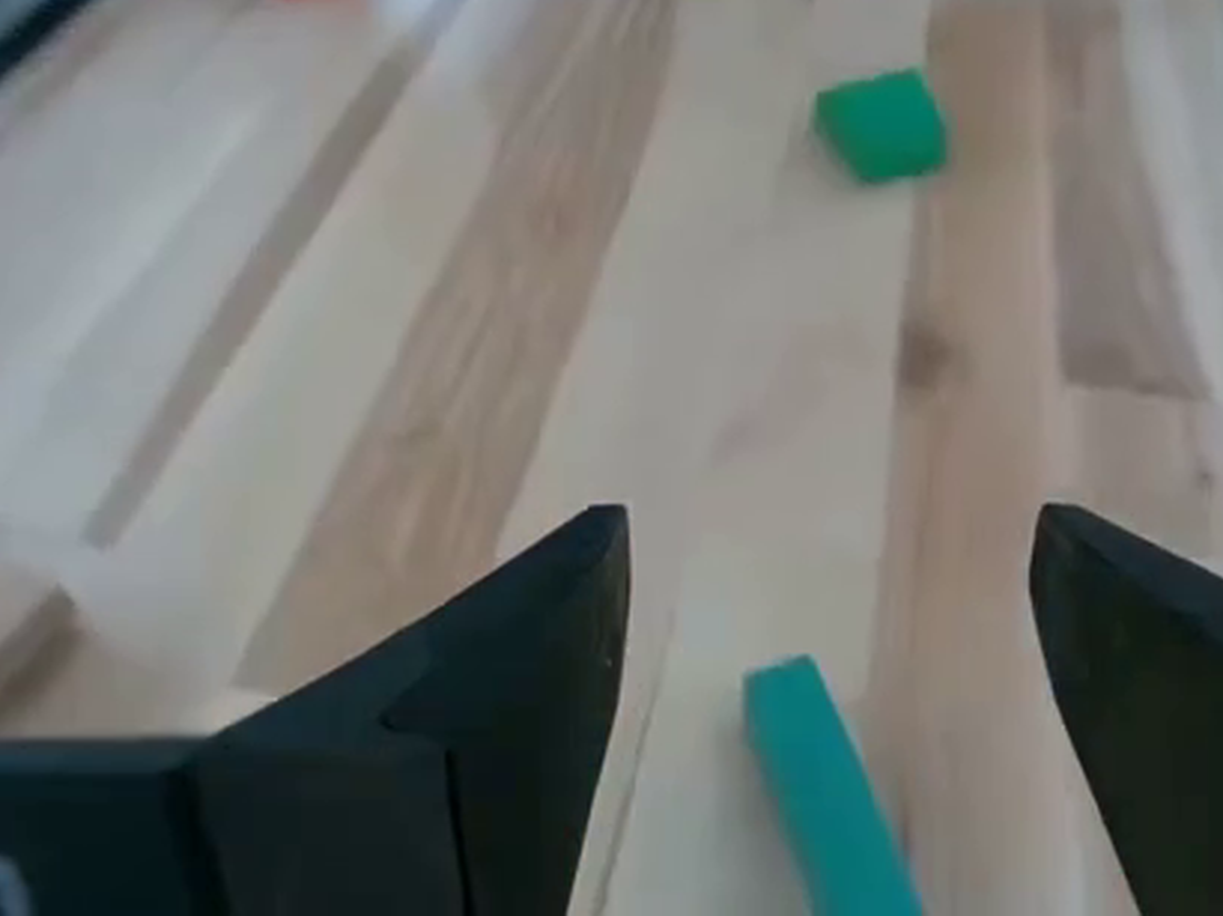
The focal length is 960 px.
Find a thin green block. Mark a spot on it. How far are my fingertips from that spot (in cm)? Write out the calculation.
Where the fingertips would meet: pixel (834, 544), depth ≈ 10.9 cm
Thin green block: pixel (845, 854), depth ≈ 16.2 cm
Ahead = object depth − fingertip depth = 16.2 − 10.9 = 5.3 cm
Right of the fingertips ≈ 0.7 cm
Down from the fingertips ≈ 6.2 cm
Distance = √(ahead² + right² + down²) = √(5.3² + 0.7² + 6.2²) = 8.2 cm
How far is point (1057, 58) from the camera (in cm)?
35.3
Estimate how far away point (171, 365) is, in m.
0.257
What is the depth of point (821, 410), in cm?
25.0
